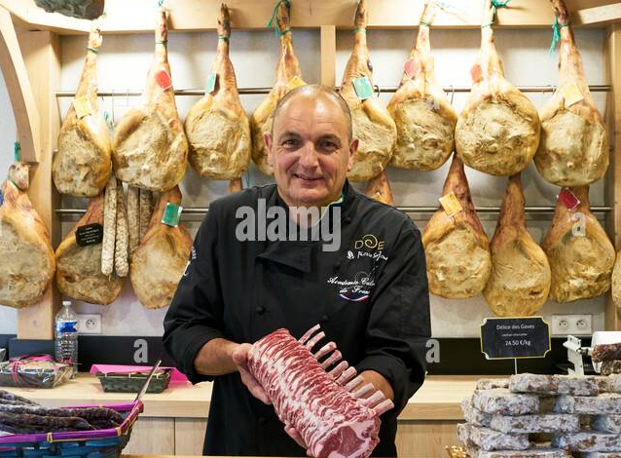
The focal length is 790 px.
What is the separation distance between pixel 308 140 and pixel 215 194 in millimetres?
2643

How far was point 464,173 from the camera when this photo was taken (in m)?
5.25

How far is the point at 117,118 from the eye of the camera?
5.56 metres

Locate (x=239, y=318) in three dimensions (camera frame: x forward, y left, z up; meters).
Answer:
(3.15, 0.28, -0.36)

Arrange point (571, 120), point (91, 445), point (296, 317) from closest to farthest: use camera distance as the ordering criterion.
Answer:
point (91, 445)
point (296, 317)
point (571, 120)

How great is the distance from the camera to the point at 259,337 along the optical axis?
310cm

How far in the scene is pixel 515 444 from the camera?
7.12 ft

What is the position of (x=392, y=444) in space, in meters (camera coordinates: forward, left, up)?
(2.98, -0.31, -0.82)

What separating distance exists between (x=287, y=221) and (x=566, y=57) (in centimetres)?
287

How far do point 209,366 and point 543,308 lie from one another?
10.6 ft

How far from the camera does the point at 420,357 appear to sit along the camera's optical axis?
116 inches

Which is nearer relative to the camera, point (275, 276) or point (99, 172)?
point (275, 276)

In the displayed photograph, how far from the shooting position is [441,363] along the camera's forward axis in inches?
215

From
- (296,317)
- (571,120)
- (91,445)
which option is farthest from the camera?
(571,120)

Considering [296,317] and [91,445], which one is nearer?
[91,445]

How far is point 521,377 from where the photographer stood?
7.13ft

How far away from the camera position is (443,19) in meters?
5.41

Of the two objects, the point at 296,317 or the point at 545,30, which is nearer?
the point at 296,317

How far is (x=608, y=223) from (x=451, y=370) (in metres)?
1.45

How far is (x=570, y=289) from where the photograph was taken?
5.08 meters

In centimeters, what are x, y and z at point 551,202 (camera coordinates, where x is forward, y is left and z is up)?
(548, -164, 18)

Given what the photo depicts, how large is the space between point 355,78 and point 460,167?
903mm

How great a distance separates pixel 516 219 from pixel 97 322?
9.63ft
